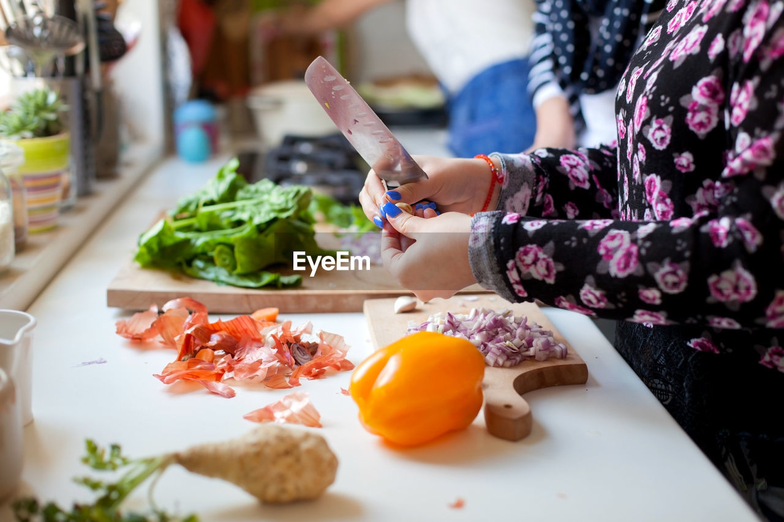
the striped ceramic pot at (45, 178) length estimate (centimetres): 11.5
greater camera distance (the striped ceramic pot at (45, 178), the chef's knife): striped ceramic pot
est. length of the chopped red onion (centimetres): 15.0
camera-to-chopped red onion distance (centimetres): 106.7
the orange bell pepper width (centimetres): 8.7
